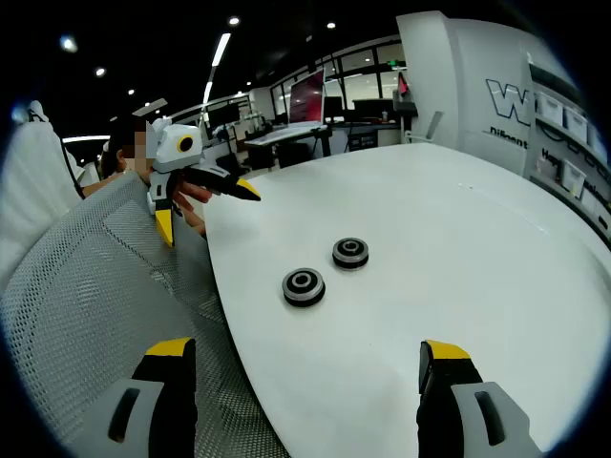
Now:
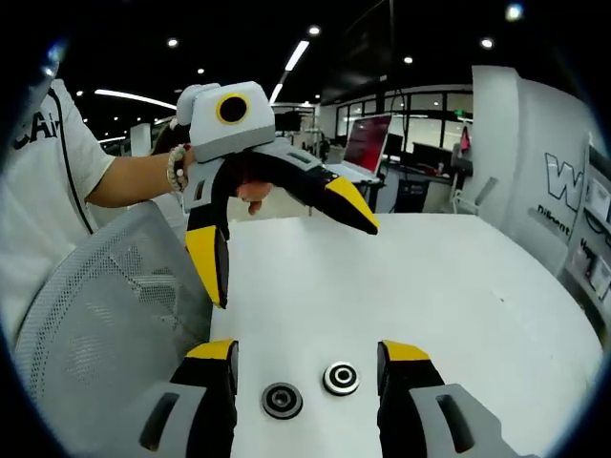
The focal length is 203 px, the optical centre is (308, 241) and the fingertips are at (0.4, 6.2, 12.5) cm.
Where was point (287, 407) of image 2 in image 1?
[310, 286]
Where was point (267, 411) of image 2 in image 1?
[290, 300]
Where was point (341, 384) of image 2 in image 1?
[350, 252]
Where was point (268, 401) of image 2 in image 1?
[289, 286]
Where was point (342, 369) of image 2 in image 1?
[348, 242]
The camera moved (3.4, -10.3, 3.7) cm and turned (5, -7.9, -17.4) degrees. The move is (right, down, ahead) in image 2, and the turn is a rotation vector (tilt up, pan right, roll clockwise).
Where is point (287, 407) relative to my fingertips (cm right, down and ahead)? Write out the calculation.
Same point in image 1: (310, 286)
Lens distortion: too large to triangulate
Depth by eye: about 15.1 cm
Right of the camera: about -2.0 cm
Down from the camera: about 16.6 cm
From the fingertips = (right, down, depth) - fingertips = (-2.0, 16.6, 15.1) - (0.4, 6.2, 12.5) = (-2.4, 10.4, 2.6) cm
Between the fingers? no
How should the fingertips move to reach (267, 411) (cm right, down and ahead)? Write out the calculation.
Same point in image 1: (290, 300)
Lens distortion: too large to triangulate
Depth by eye: about 15.1 cm
Right of the camera: about -4.2 cm
Down from the camera: about 17.5 cm
From the fingertips = (right, down, depth) - fingertips = (-4.2, 17.5, 15.1) - (0.4, 6.2, 12.5) = (-4.6, 11.3, 2.6) cm
Between the fingers? no
